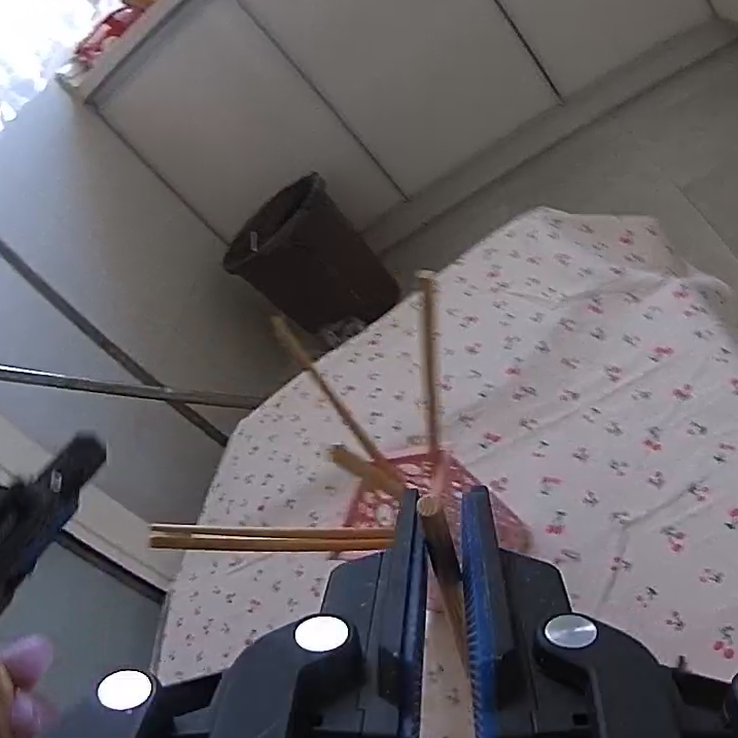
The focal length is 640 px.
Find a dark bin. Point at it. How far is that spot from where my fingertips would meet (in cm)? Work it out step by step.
Where the fingertips would meet: at (446, 530), depth ≈ 12.9 cm
Dark bin: at (300, 252), depth ≈ 113.2 cm
Ahead = object depth − fingertip depth = 113.2 − 12.9 = 100.3 cm
Right of the fingertips ≈ -25.8 cm
Down from the fingertips ≈ -22.3 cm
Distance = √(ahead² + right² + down²) = √(100.3² + (-25.8)² + (-22.3)²) = 105.9 cm
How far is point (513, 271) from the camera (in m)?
0.635
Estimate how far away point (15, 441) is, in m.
0.587
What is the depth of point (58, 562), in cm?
57.9
